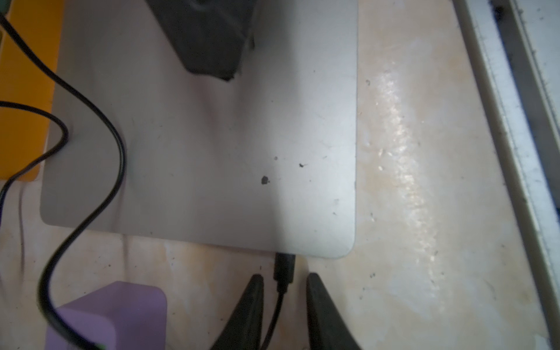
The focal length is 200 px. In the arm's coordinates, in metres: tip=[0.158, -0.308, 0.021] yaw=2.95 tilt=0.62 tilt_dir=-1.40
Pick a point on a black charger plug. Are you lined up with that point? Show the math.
Black charger plug: at (284, 266)
Going straight down, the gripper lands at: (286, 277)
Offset right in the picture ~ -0.001 m
Offset up in the picture ~ 0.005 m
Picture right, in the arm's axes = (cos(yaw), sin(yaw)) = (cos(2.95), sin(2.95)) = (-0.982, 0.190)
Picture up, in the arm's axes = (-sin(yaw), cos(yaw)) = (-0.190, -0.982)
Move = offset right * picture right + offset up * picture up = -0.001 * (-0.982, 0.190) + 0.005 * (-0.190, -0.982) = (0.000, -0.005) m
Goal = tip + move = (0.158, -0.308) + (0.000, -0.005) = (0.158, -0.313) m
Distance to move = sqrt(0.000**2 + (-0.005)**2) = 0.005 m
Lined up (within 0.02 m)? 0.005 < 0.02, so yes
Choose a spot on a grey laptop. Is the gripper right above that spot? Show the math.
Grey laptop: at (212, 151)
Going straight down, the gripper lands at: (286, 277)
Offset right in the picture ~ -0.042 m
Offset up in the picture ~ 0.063 m
Picture right, in the arm's axes = (cos(yaw), sin(yaw)) = (cos(2.95), sin(2.95)) = (-0.982, 0.190)
Picture up, in the arm's axes = (-sin(yaw), cos(yaw)) = (-0.190, -0.982)
Move = offset right * picture right + offset up * picture up = -0.042 * (-0.982, 0.190) + 0.063 * (-0.190, -0.982) = (0.029, -0.070) m
Goal = tip + move = (0.158, -0.308) + (0.029, -0.070) = (0.187, -0.378) m
Distance to move = sqrt(0.029**2 + (-0.070)**2) = 0.076 m
Lined up (within 0.02 m)? 0.076 >= 0.02, so no
